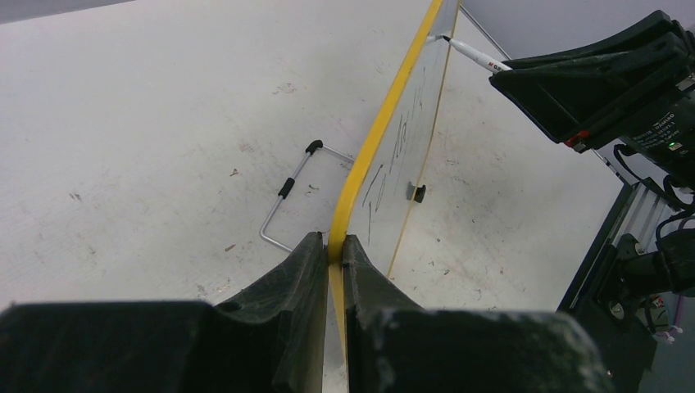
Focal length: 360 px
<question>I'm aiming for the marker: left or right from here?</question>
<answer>Right.</answer>
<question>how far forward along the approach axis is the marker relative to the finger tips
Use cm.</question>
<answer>About 20.9 centimeters.</answer>
